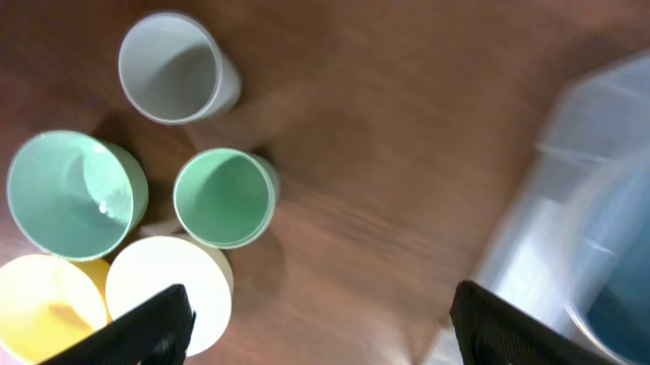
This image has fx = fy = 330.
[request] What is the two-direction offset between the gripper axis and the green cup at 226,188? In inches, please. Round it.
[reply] left by 4, down by 3
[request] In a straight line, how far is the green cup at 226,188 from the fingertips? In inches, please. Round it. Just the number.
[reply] 10
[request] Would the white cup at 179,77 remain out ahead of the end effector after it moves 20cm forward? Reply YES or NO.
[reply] YES
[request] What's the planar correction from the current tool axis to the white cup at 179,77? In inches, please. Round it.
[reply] left by 6, up by 1
